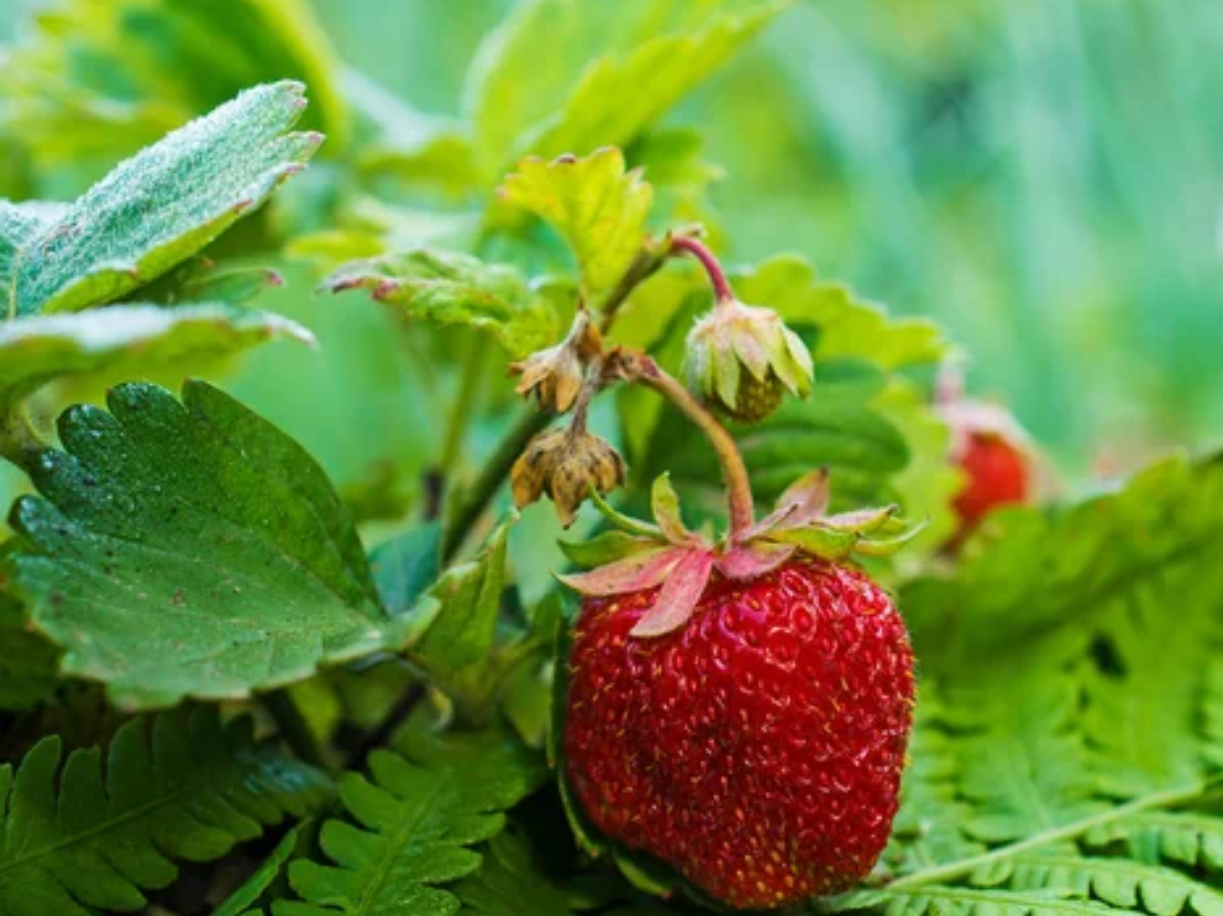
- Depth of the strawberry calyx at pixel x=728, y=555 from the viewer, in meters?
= 0.23
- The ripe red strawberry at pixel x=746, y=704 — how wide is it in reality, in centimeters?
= 3
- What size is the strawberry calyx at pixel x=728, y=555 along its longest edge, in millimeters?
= 35
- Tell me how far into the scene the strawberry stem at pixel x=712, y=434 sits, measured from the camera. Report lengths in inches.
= 9
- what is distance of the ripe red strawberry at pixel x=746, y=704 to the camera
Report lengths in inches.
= 9
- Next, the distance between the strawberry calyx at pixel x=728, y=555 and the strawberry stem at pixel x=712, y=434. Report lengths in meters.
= 0.01
